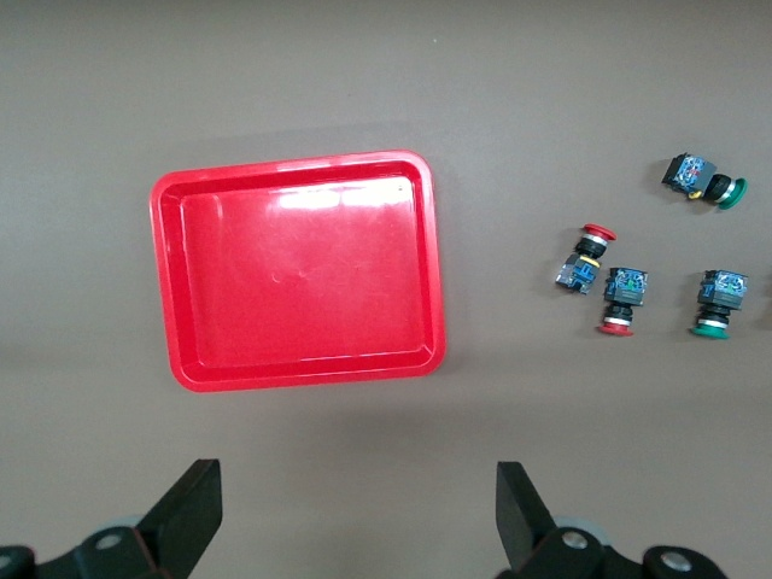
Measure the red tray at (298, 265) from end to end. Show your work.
True span ≈ 33.2 cm
Opposite edges: (160, 284), (438, 260)
Span in the image = √((438 - 160)² + (284 - 260)²) = 279 px
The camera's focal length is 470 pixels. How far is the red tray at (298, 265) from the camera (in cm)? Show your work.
Depth = focal length · true span / span in the image = 470 · 33.2 / 279 = 55.9 cm
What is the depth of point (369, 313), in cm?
57.8
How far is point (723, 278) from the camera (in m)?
0.533
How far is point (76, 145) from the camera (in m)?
0.568
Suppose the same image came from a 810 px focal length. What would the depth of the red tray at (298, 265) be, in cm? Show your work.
Depth = focal length · true span / span in the image = 810 · 33.2 / 279 = 96.4 cm
